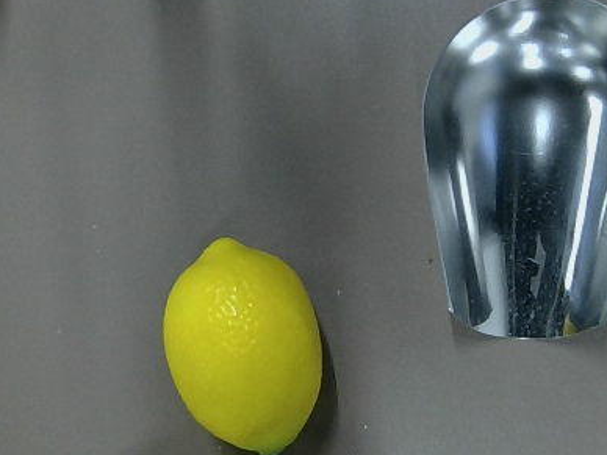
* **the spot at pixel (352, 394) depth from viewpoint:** 34.1cm
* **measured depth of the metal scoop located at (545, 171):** 29.6cm
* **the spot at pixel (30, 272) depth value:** 37.1cm
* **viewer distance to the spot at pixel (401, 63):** 34.4cm
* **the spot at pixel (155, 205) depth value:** 36.1cm
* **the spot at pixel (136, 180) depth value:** 36.4cm
